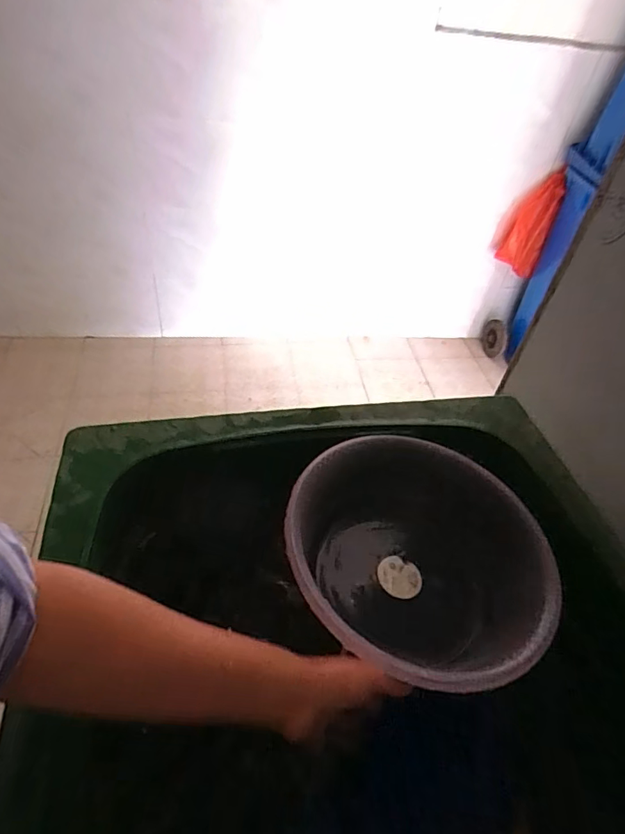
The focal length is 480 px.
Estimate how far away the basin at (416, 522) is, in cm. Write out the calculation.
Opposite edges: (288, 563), (557, 563)
Real size ~ 28.3 cm
Size in the image = 557 - 288 = 269 px
Depth = focal length * real size / size in the image = 480 * 28.3 / 269 = 50.5 cm
